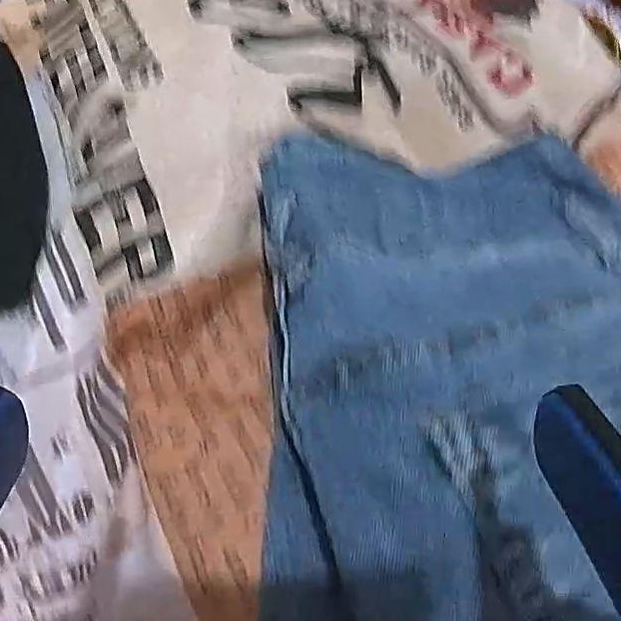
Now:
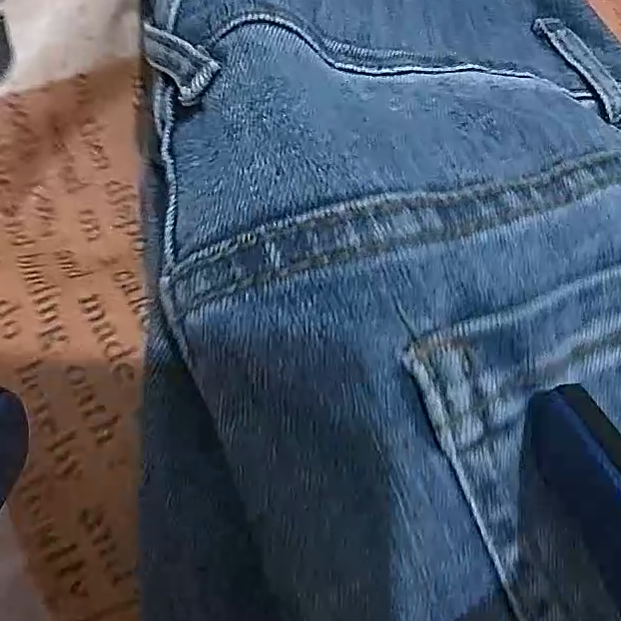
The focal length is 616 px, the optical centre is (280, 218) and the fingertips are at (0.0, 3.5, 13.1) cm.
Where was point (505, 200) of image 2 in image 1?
[501, 334]
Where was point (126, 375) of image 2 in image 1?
[258, 467]
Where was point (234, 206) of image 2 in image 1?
[322, 349]
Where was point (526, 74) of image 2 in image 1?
[533, 243]
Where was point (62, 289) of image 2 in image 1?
[215, 414]
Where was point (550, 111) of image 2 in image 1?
[543, 270]
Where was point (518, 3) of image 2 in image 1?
[539, 186]
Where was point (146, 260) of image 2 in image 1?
[272, 392]
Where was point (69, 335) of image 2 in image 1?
[220, 444]
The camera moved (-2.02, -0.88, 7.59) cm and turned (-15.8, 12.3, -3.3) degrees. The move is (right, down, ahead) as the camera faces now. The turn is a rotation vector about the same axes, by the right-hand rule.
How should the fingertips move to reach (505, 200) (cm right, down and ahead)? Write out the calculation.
In image 1: (501, 334)
Lens distortion: large, but it has little effect on this depth
Corrected for the turn = (501, 334) rotated by (15.8, -12.3, 3.3) degrees = (356, 169)
Shift in x = 356 − 505 = -149 px
Pixels from centre = 356 − 280 = 76 px
Depth = (focal length × move right − pixels from centre × move ahead) ÷ shift = (616 × (-2.02) − 76 × 7.59) ÷ (-149) = (-1244.32 − 576.84) ÷ (-149) = -1821.16 ÷ (-149) = 12.2 cm
Right of the camera ≈ 4.7 cm
Down from the camera ≈ -0.4 cm
From the fingertips = (right, down, depth) − fingertips = (4.7, -0.4, 12.2) − (0.0, 3.5, 13.1) = (4.7, -3.9, -0.9) cm
Between the fingers? no
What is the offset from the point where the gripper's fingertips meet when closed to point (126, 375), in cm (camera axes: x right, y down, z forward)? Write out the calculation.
In image 1: (258, 467)
Lens distortion: too large to triangulate
Depth ≈ 13.9 cm
Right of the camera ≈ -3.6 cm
Down from the camera ≈ 3.7 cm
From the fingertips = (right, down, depth) − fingertips = (-3.6, 3.7, 13.9) − (0.0, 3.5, 13.1) = (-3.6, 0.2, 0.8) cm
Between the fingers? maybe
